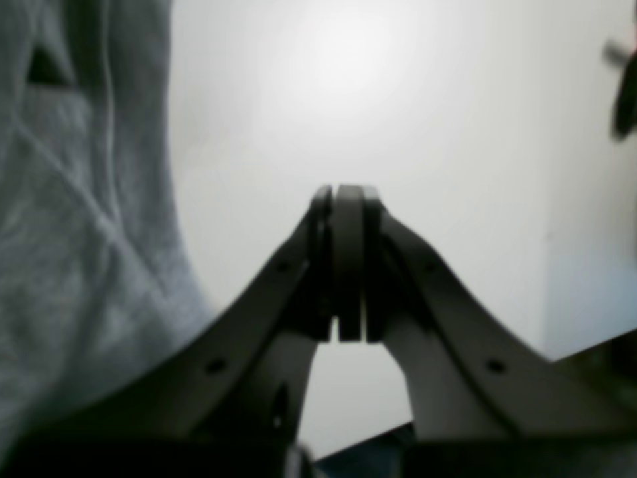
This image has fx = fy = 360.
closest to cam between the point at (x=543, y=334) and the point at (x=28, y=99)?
point at (x=28, y=99)
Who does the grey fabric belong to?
I can't tell from the photo who owns it.
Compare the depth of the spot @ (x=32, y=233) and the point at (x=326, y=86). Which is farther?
point at (x=326, y=86)
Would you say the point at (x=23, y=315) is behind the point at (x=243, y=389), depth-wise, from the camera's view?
Yes.
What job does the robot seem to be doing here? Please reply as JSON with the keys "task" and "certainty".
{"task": "handling a piece of grey fabric on a white surface", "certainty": "low"}
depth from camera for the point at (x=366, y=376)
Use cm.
22.8
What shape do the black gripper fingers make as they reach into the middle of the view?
They narrow from a wide base to a blunt tip, a bit like a wedge.
